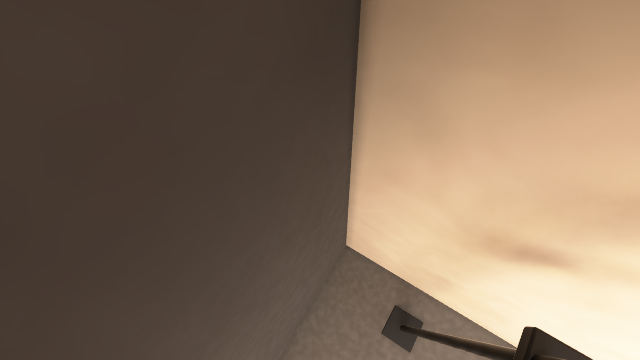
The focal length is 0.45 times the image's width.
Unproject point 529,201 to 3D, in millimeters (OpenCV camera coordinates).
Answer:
(491, 50, 693)

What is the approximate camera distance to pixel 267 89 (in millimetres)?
391

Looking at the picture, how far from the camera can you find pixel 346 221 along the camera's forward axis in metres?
1.699

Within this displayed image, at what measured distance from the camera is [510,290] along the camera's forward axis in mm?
1214

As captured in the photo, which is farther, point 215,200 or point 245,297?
point 245,297

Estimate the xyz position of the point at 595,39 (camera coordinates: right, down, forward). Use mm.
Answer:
(345, -176, 371)

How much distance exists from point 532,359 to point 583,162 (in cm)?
42.9

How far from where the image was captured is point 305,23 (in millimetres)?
395

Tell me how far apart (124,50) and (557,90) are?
55.4cm

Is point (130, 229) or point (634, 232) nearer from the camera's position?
point (130, 229)

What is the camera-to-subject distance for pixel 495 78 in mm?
488

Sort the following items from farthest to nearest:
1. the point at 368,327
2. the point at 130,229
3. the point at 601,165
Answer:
the point at 368,327 → the point at 601,165 → the point at 130,229

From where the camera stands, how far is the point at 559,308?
1.093 metres

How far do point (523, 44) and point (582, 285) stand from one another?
828mm

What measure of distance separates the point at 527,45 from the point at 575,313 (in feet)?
3.622

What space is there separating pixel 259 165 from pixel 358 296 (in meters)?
1.975

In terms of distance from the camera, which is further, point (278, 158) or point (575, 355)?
point (575, 355)

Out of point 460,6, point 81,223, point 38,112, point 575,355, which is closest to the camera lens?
point 38,112

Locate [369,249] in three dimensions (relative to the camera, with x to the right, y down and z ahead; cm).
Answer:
(33.8, 47.5, 202.3)

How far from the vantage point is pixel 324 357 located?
2.051 meters

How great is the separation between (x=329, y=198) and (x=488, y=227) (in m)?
0.501

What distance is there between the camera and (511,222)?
0.806 meters

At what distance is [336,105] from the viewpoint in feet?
2.124
